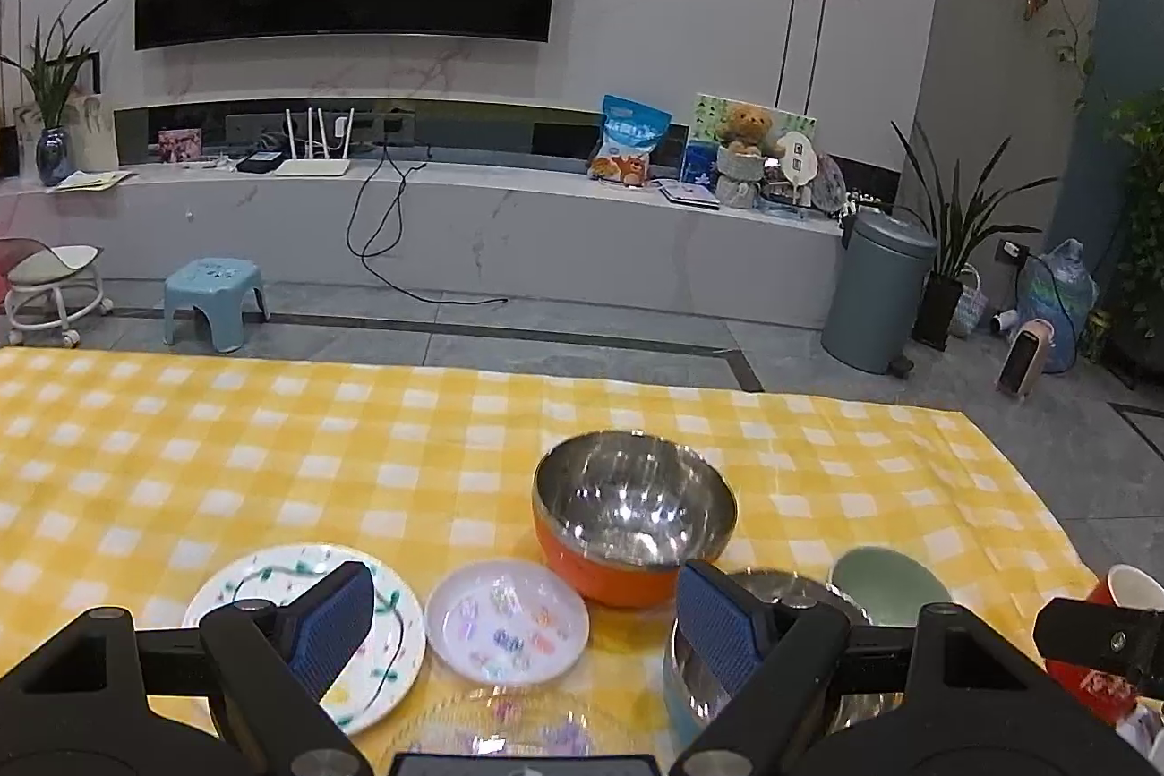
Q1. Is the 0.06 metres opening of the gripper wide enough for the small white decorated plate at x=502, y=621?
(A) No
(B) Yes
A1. A

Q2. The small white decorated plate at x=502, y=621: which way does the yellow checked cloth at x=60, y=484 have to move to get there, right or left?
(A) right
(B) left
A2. A

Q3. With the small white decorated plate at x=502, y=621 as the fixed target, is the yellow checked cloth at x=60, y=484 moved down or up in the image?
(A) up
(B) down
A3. B

